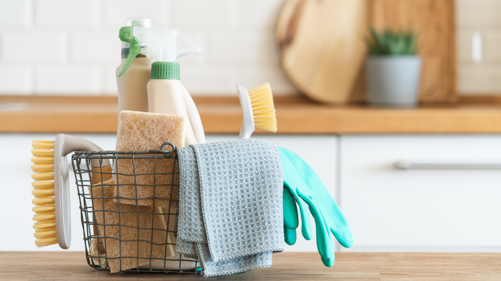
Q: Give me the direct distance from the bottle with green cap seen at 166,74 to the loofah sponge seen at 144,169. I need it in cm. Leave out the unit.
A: 14.1
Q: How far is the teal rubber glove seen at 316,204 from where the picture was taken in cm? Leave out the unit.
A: 111.7
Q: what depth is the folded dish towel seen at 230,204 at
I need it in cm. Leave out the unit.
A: 106.4
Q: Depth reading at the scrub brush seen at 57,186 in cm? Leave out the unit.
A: 109.8
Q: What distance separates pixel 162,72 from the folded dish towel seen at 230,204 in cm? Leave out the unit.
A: 21.5
